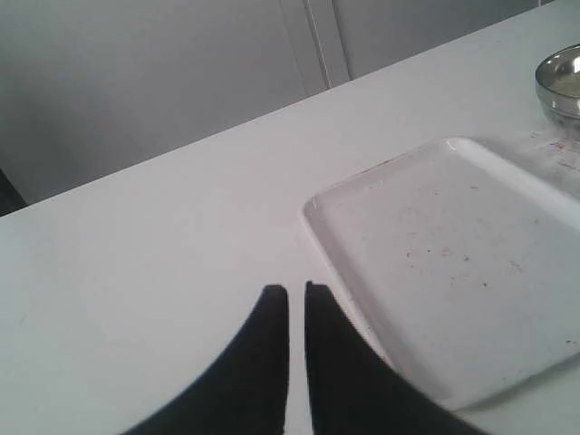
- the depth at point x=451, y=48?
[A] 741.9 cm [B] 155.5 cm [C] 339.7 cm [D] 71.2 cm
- [D]
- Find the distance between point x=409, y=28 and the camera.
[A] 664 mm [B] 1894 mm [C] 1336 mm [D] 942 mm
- [D]
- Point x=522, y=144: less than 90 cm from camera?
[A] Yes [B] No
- [A]
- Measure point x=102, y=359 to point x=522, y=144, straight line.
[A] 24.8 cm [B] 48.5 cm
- [B]
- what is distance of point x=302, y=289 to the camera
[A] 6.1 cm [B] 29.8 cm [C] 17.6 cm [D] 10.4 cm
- [D]
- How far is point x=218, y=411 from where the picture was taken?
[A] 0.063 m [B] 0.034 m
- [A]
